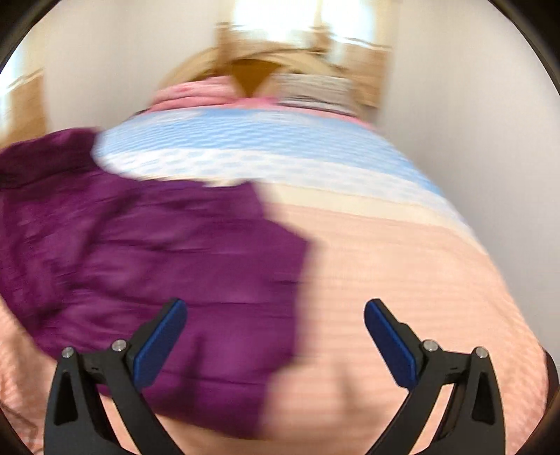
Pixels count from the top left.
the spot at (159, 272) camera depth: 20.4 cm.
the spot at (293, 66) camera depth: 125.6 cm.
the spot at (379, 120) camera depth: 145.9 cm.
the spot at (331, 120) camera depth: 101.4 cm.
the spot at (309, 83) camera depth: 122.9 cm.
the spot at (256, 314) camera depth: 18.6 cm.
